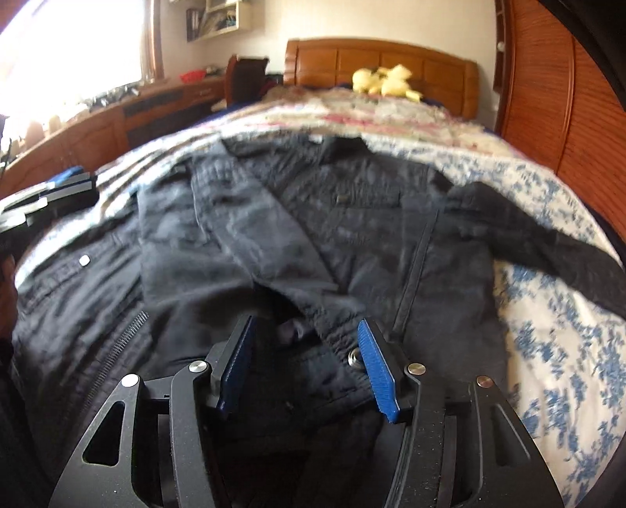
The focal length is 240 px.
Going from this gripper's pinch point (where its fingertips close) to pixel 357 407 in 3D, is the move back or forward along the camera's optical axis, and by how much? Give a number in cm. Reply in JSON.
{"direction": "back", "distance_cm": 2.4}

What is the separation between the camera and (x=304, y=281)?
0.544 feet

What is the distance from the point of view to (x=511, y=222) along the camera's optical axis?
0.22 meters

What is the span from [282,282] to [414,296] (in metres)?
0.10

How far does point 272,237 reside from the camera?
0.22m

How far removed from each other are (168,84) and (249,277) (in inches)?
82.60

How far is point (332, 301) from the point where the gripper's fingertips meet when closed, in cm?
2.2

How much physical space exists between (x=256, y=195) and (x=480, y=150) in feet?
2.38

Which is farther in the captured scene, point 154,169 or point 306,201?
point 154,169

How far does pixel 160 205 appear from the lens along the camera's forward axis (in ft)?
0.94

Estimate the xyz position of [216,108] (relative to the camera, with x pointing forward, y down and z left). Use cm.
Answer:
(136.6, -106.3, 62.8)

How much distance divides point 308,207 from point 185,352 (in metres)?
0.22

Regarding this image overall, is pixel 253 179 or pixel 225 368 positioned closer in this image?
pixel 225 368

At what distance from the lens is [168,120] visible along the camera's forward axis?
3.750ft

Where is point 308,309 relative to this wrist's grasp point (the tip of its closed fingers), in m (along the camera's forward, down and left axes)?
(0.008, -0.008, 0.000)

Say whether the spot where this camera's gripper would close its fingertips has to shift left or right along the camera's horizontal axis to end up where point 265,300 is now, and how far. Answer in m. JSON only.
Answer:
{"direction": "left", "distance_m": 0.028}

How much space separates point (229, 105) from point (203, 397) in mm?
1432

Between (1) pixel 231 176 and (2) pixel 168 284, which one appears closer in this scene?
(2) pixel 168 284

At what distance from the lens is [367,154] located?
1.384 ft

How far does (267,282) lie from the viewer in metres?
0.16

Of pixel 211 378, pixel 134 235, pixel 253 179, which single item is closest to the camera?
pixel 211 378

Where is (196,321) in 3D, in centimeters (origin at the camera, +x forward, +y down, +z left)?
(13.2, 3.8, 6.6)

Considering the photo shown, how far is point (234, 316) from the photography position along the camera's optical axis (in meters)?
0.14

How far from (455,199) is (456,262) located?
0.11 meters

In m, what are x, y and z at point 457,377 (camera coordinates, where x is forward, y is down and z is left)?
(0.116, 0.074, -0.095)

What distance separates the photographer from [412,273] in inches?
7.57

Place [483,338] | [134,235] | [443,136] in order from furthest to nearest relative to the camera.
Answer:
[443,136]
[134,235]
[483,338]
